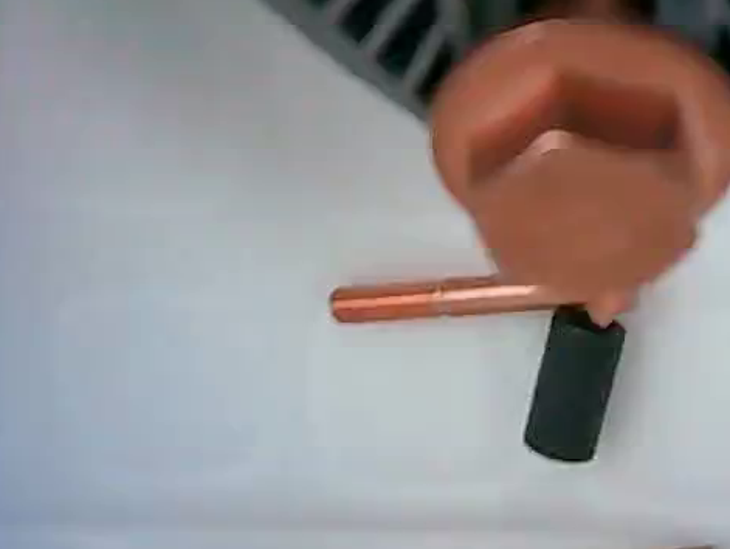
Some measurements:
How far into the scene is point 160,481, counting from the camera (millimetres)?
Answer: 312 mm
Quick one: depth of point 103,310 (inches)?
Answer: 12.9 in
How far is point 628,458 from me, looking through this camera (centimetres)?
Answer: 34.2 cm
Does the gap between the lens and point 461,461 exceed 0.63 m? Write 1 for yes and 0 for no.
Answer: 0
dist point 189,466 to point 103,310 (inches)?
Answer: 3.2 in
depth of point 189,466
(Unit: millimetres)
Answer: 315 mm
